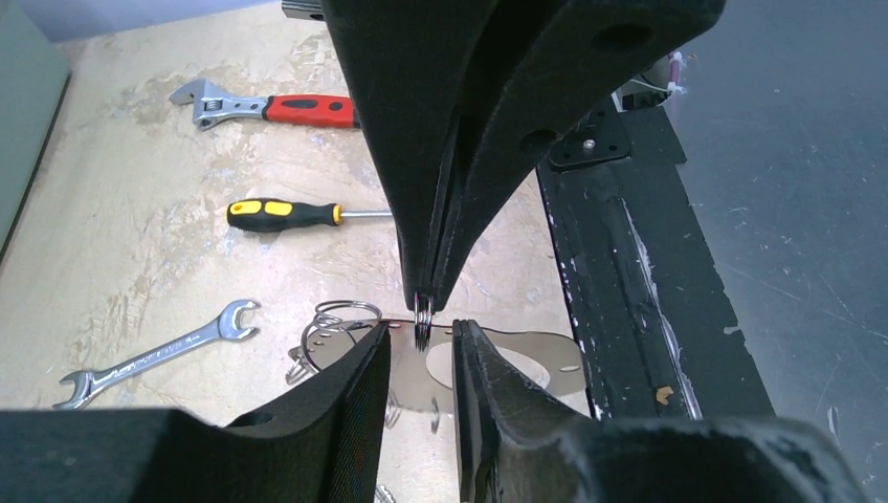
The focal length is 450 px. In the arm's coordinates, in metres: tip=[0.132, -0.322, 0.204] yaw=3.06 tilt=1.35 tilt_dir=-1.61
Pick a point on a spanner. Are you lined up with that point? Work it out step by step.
Spanner: at (90, 381)
Going straight down, the gripper lands at: (426, 329)
Offset right in the picture ~ -0.318 m
Offset up in the picture ~ 0.034 m (measured in the arm's xy plane; from this camera angle, the point appears below the landing spot)
Picture right, in the arm's axes = (cos(yaw), sin(yaw)) = (cos(3.06), sin(3.06)) = (-0.997, 0.082)
Picture up, in the arm's axes = (-sin(yaw), cos(yaw)) = (-0.082, -0.997)
Move = offset right * picture right + offset up * picture up = -0.318 * (-0.997, 0.082) + 0.034 * (-0.082, -0.997) = (0.314, -0.060) m
New position = tip + move = (0.132, -0.322) + (0.314, -0.060) = (0.446, -0.382) m
Length of the move = sqrt(0.314**2 + (-0.060)**2) = 0.320 m
Lined up (within 0.02 m)? 0.320 >= 0.02, so no
